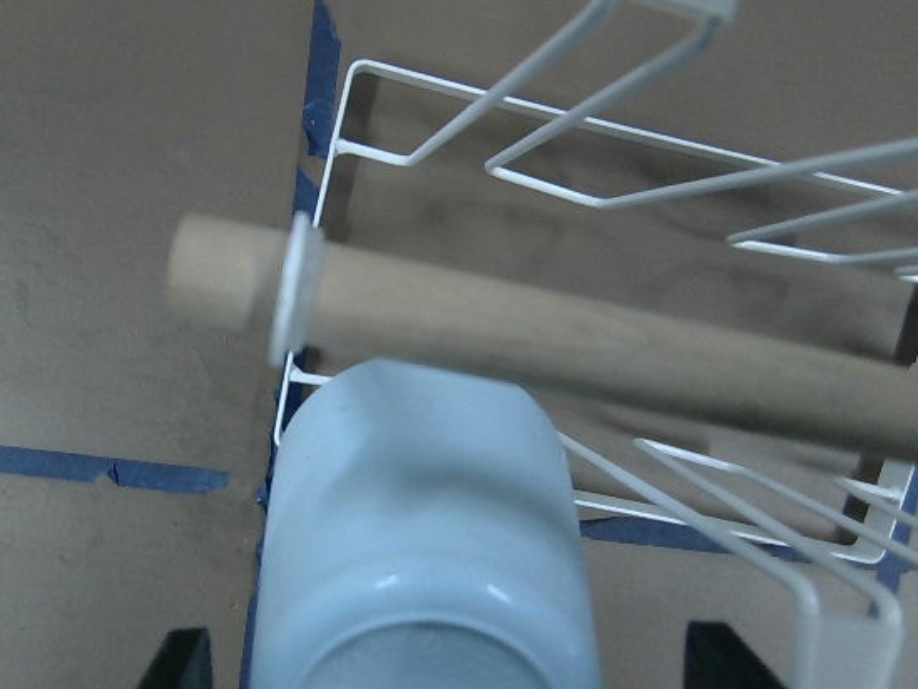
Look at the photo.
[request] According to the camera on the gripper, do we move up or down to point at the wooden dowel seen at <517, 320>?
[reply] up
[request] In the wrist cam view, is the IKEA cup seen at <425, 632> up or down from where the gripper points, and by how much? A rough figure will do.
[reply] up: 22 mm
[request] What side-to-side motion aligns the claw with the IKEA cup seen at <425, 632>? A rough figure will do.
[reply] left: 6 mm
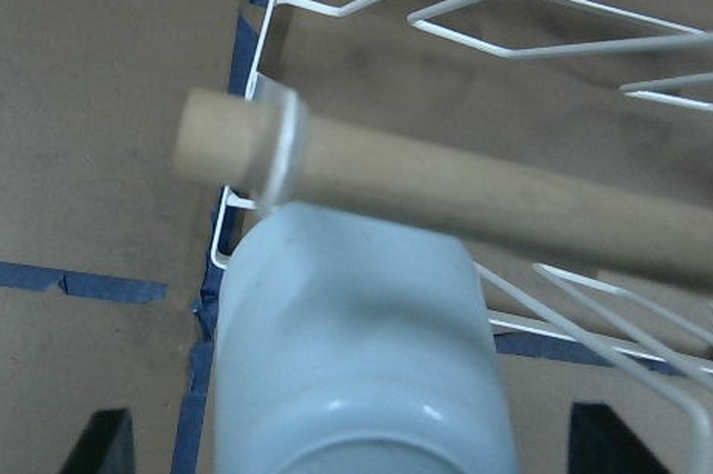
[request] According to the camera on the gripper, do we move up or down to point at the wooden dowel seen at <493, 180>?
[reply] up
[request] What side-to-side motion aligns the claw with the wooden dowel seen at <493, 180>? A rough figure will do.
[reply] right: 18 mm
